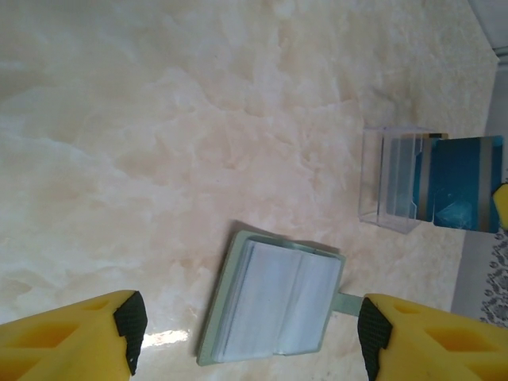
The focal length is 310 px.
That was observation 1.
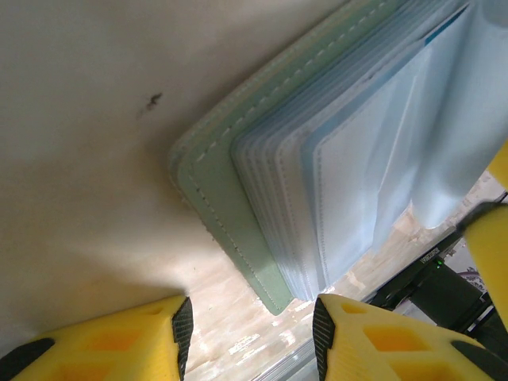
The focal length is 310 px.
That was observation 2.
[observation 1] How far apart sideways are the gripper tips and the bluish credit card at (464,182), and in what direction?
Something like 19.5 cm to the right.

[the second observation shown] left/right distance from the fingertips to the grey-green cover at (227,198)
About 0.5 cm to the left.

